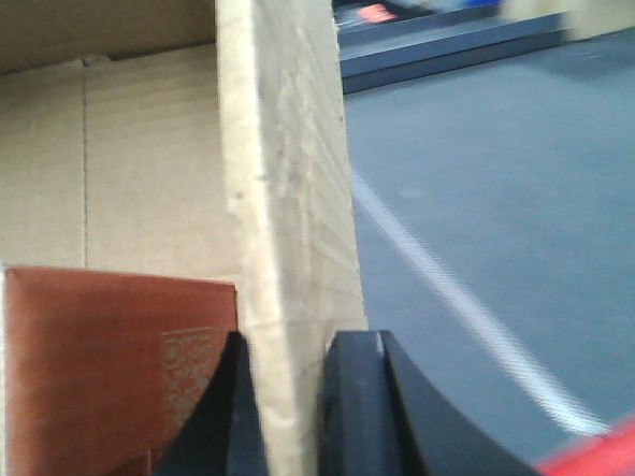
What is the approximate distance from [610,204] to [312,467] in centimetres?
85.1

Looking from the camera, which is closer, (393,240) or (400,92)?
(393,240)

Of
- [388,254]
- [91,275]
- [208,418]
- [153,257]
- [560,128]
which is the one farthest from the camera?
[560,128]

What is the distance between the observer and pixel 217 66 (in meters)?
0.321

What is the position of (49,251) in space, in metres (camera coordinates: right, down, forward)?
(-0.155, 0.008, 0.308)

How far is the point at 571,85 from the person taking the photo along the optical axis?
1.096 m

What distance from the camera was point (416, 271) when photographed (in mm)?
720

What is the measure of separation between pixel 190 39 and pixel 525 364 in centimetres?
47.1

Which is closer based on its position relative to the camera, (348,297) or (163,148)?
(348,297)

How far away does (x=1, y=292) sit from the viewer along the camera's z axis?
106mm

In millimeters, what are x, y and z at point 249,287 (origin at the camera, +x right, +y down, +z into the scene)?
(-10, 7, 79)

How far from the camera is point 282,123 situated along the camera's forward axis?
3.83 inches

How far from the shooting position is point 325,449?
8.2 centimetres

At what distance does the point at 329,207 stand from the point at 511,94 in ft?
3.504

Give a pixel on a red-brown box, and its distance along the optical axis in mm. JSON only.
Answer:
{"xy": [103, 380], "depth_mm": 135}

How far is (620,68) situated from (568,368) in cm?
85.5

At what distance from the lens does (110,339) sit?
5.48 inches

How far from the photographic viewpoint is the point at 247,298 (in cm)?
7.9
